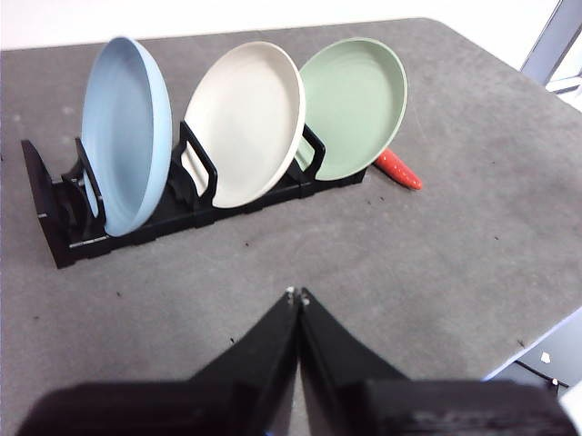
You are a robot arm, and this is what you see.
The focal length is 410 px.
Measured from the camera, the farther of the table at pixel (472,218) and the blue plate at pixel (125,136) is the table.
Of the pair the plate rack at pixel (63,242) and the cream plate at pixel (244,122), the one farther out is the cream plate.
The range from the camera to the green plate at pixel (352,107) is 0.568 metres.
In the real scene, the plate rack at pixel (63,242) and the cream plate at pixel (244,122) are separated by 0.248 metres, point to point.
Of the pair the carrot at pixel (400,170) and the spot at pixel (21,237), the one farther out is the carrot at pixel (400,170).
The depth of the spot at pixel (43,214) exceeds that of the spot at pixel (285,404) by 0.274 metres.
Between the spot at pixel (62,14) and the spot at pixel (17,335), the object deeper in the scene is the spot at pixel (62,14).
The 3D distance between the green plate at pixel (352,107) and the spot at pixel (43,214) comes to 0.391 metres.
